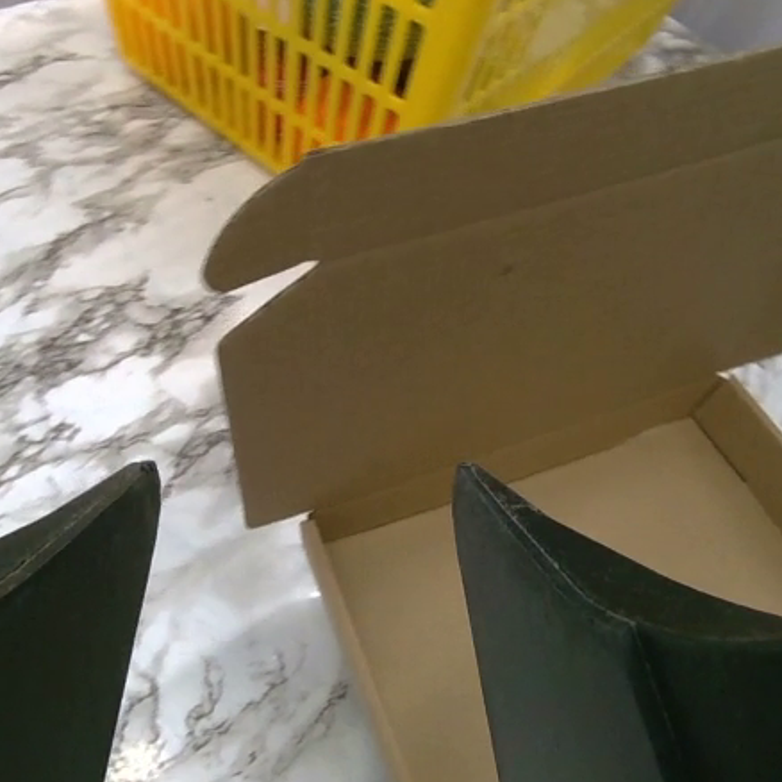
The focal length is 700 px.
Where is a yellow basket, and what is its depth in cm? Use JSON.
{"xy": [299, 52], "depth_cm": 36.5}
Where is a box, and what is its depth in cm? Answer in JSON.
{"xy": [529, 299], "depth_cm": 20.8}
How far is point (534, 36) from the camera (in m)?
0.356
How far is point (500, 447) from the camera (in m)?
0.283
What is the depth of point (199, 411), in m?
0.369
